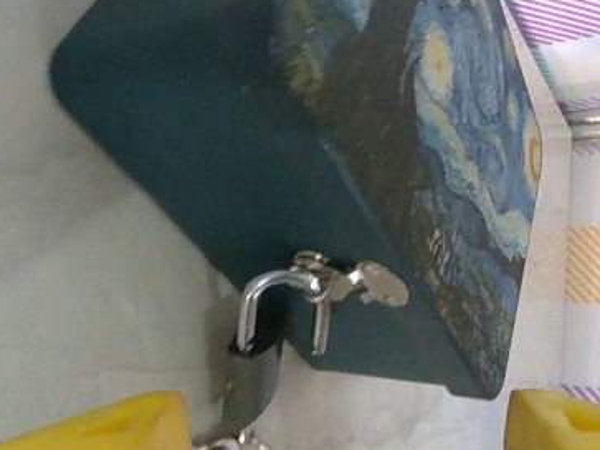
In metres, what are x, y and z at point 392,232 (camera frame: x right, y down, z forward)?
(0.023, 0.002, 0.162)

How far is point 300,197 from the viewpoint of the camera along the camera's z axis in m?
0.161

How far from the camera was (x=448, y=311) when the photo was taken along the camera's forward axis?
0.631 ft

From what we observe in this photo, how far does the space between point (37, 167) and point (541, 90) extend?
0.529 m

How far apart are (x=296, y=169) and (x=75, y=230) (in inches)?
2.52

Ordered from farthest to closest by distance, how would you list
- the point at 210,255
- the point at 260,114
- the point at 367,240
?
the point at 210,255
the point at 367,240
the point at 260,114

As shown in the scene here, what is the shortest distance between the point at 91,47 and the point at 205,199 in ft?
0.163

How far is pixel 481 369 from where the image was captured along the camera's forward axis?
21.6 cm

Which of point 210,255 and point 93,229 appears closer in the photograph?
point 93,229

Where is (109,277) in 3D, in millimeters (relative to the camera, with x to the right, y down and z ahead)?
(-52, 14, 183)

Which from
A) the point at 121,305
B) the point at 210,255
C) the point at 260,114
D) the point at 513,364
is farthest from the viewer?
the point at 513,364

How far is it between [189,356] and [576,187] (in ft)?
2.138

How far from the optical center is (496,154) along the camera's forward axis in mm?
232

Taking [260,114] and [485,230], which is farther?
[485,230]

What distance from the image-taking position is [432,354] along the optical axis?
208 millimetres

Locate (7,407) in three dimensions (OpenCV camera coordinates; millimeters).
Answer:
(-69, 43, 159)

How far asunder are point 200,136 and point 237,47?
1.24 inches

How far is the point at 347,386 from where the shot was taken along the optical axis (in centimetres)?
29.1

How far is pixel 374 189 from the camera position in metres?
0.154

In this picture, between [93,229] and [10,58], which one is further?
[93,229]

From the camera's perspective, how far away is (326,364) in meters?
0.255

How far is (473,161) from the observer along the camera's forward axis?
0.211 m
